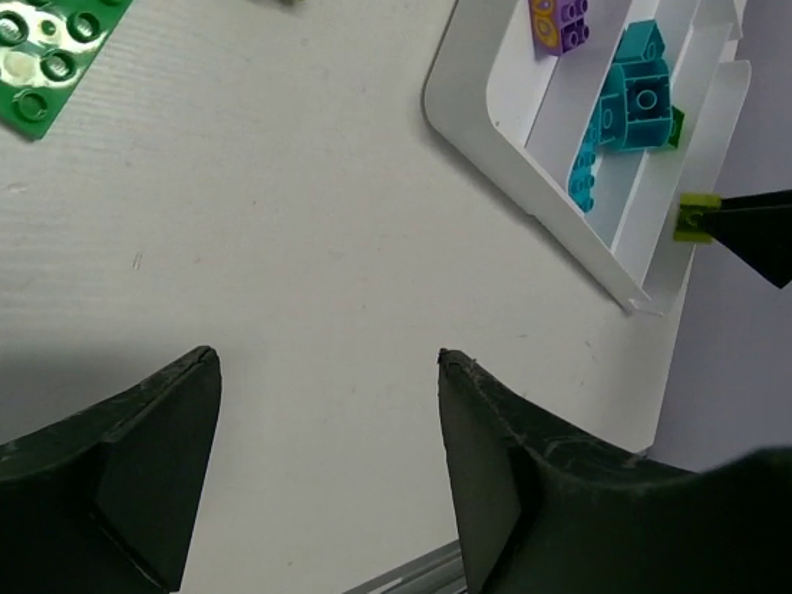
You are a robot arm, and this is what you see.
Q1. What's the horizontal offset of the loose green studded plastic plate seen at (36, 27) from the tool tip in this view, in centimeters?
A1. It's 9.4 cm left.

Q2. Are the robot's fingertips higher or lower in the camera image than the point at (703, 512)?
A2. In the camera image, the robot's fingertips appear higher than the point at (703, 512).

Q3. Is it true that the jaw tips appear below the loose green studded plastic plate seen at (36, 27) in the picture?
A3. Yes.

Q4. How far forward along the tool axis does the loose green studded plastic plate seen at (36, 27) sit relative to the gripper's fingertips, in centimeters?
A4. Still 9.5 cm.

